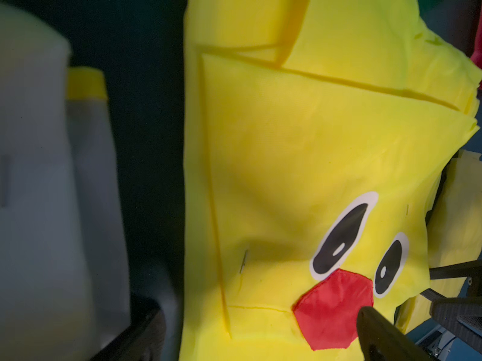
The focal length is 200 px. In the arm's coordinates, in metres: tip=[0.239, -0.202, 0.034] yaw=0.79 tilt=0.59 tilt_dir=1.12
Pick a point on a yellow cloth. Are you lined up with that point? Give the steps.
Yellow cloth: pixel (316, 123)
Going straight down, the gripper lands at: (250, 284)
Offset right in the picture ≈ 0.029 m
Offset up in the picture ≈ 0.076 m
Picture right, in the arm's axes = (cos(yaw), sin(yaw)) = (cos(0.79), sin(0.79)) = (0.704, 0.710)
Picture up, in the arm's axes = (-sin(yaw), cos(yaw)) = (-0.710, 0.704)
Move = offset right · picture right + offset up · picture up = 0.029 · (0.704, 0.710) + 0.076 · (-0.710, 0.704) = (-0.034, 0.074) m
Target = tip + move = (0.239, -0.202) + (-0.034, 0.074) = (0.205, -0.128) m
Distance to move = √((-0.034)² + 0.074²) = 0.081 m
Lined up (within 0.02 m)? 0.081 ≥ 0.02, so no
